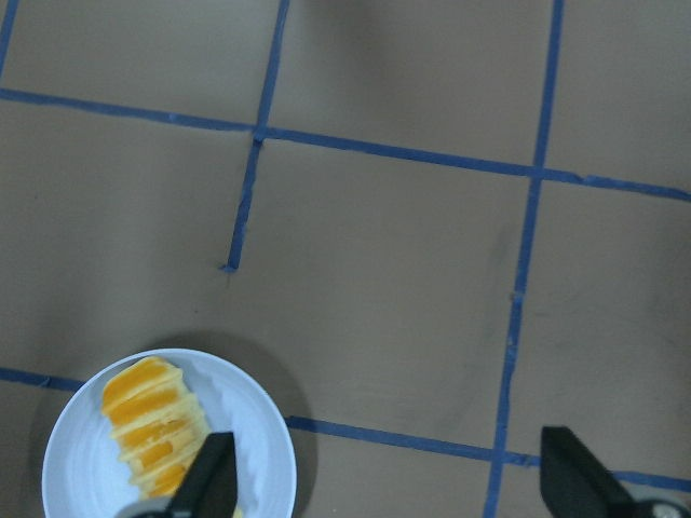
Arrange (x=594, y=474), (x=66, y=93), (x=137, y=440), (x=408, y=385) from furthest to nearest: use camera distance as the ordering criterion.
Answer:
1. (x=66, y=93)
2. (x=408, y=385)
3. (x=137, y=440)
4. (x=594, y=474)

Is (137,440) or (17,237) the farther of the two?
(17,237)

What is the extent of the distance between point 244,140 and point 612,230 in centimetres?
32.5

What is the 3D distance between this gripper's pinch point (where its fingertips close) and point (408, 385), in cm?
26.5

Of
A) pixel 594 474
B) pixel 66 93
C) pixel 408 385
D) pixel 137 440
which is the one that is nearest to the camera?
pixel 594 474

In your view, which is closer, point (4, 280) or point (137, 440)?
point (137, 440)

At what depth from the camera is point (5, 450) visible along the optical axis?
1.385ft

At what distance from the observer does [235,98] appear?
0.442 m

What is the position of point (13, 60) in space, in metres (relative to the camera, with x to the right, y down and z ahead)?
(-0.301, -0.179, 0.449)

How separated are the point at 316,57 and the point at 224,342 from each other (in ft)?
0.858

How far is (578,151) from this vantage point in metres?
0.433

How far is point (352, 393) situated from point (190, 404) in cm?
13.0

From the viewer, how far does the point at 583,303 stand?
1.382ft

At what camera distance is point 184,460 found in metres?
0.375

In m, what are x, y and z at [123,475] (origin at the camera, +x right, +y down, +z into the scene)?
(-0.185, 0.179, 0.414)

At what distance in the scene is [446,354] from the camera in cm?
42.0

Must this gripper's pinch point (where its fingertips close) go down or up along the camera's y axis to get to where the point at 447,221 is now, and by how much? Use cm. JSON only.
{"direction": "up", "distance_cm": 9.0}

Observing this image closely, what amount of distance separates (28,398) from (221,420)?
0.168 meters

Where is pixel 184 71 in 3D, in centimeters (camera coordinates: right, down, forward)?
(-14.5, -16.6, 44.5)

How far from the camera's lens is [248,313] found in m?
0.427

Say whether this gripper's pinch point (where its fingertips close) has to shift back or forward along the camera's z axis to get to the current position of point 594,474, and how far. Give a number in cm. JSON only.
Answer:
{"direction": "back", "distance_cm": 4.3}

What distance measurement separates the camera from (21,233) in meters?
0.436

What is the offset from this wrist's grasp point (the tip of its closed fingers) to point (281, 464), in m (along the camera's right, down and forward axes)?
(-0.065, 0.107, 0.241)

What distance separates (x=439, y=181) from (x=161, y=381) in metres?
0.279

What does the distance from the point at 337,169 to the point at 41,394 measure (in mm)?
317

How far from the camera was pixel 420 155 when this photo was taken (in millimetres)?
435

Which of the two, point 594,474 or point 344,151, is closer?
point 594,474
